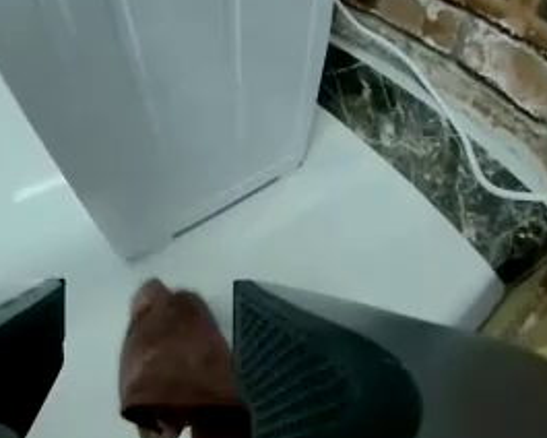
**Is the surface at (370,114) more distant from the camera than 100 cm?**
No.

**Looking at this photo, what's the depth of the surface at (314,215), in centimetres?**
42.5

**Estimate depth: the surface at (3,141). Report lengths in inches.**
16.6

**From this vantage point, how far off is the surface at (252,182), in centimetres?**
40.3

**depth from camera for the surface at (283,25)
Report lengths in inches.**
9.3

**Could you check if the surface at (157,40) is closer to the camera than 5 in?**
No.

